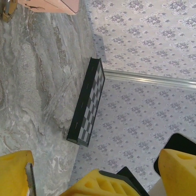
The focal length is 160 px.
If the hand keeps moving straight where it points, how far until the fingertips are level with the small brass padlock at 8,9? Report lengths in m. About 0.181 m
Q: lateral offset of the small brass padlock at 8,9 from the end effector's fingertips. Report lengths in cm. Left: 12.0 cm
